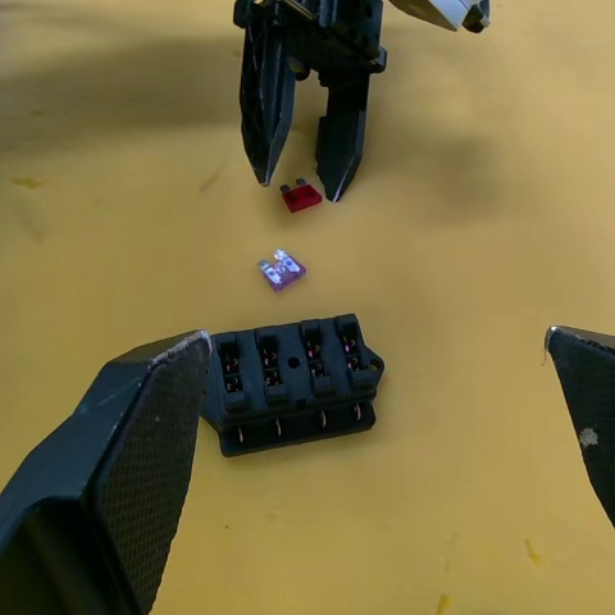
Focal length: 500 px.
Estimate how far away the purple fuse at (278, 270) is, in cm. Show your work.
Physical size ≈ 1.7 cm
Edge pixels: (267, 278), (295, 260)
Apparent size = √((295 - 267)² + (278 - 260)²) = 33 px
Depth = focal length × physical size / apparent size = 500 × 1.7 / 33 = 25.8 cm
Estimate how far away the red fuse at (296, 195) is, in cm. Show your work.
Physical size ≈ 1.8 cm
Edge pixels: (284, 201), (314, 189)
Apparent size = √((314 - 284)² + (201 - 189)²) = 32 px
Depth = focal length × physical size / apparent size = 500 × 1.8 / 32 = 28.1 cm
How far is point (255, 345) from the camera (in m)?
0.20
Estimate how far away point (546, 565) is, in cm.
19.2
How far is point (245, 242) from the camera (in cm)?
25.1
